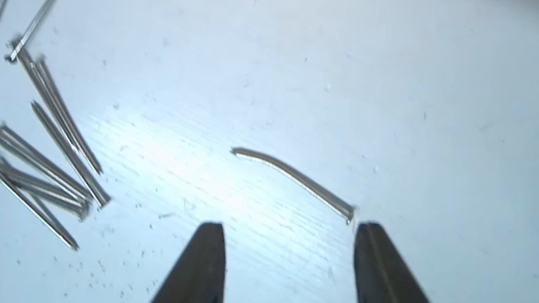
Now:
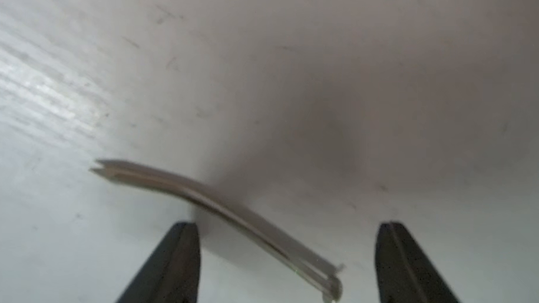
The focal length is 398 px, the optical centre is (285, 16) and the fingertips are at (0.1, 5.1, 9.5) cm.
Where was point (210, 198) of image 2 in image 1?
[281, 165]
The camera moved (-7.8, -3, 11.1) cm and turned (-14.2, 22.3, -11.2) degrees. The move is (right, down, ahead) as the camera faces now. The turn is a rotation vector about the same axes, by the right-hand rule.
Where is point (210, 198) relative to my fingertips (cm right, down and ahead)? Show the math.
Same point in image 1: (281, 165)
Lens distortion: small
Corrected for the turn = (281, 165) rotated by (14.2, -22.3, 11.2) degrees = (101, 49)
Disparity in y = 49 − 198 = -149 px
Pixels from centre = 49 − 16 = 33 px
Depth = (focal length × move down − pixels from centre × move ahead) / disparity = (398 × (-3) − 33 × 11.1) / (-149) = (-1194 − 366.3) / (-149) = -1560.3 / (-149) = 10.5 cm
Right of the camera ≈ -2.0 cm
Down from the camera ≈ 4.5 cm
Offset = (right, down, depth) − fingertips = (-2.0, 4.5, 10.5) − (0.1, 5.1, 9.5) = (-2.1, -0.6, 1.0) cm
Between the fingers? maybe
